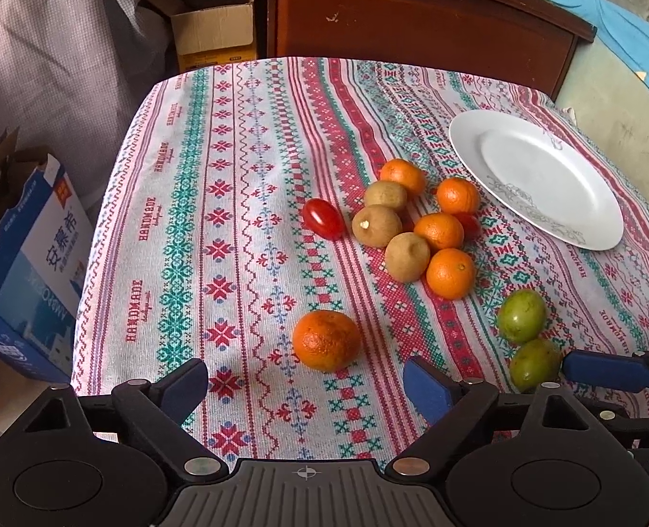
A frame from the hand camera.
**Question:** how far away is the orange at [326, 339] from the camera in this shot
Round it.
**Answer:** The orange at [326, 339] sits about 6 inches away.

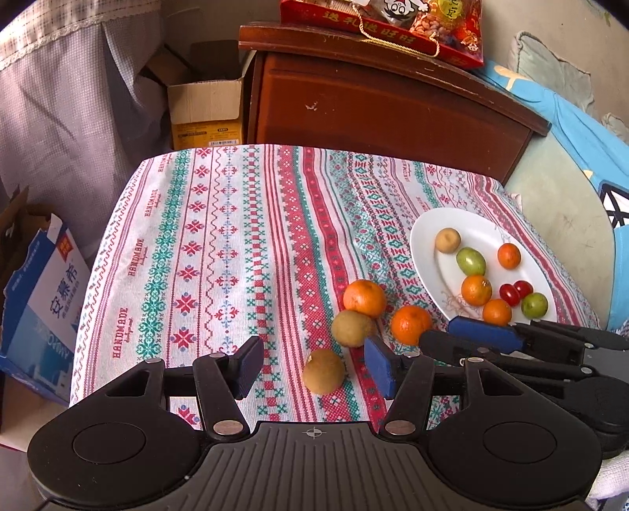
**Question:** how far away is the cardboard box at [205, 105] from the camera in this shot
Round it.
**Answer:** The cardboard box at [205, 105] sits about 16 inches away.

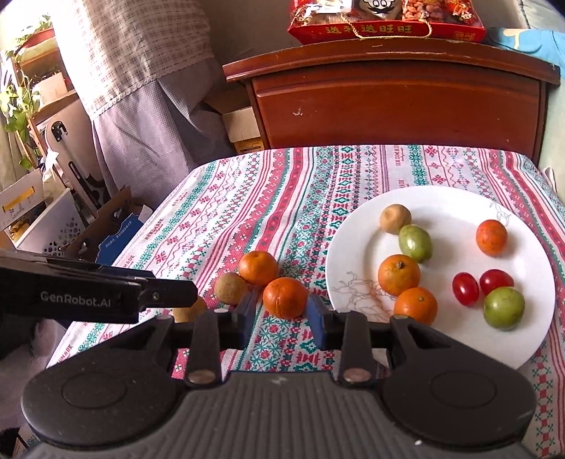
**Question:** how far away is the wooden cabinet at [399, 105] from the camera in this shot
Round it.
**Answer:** The wooden cabinet at [399, 105] sits about 11 inches away.

